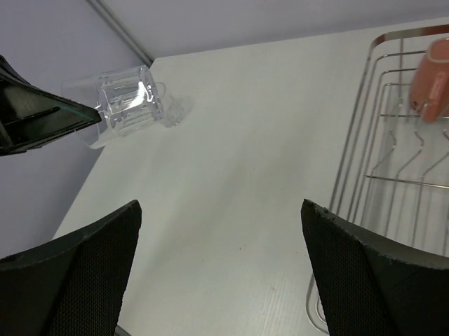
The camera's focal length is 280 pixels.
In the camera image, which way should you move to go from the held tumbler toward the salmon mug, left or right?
Right.
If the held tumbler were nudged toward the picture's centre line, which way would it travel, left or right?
Right.
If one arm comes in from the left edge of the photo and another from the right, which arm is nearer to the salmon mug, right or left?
Right.
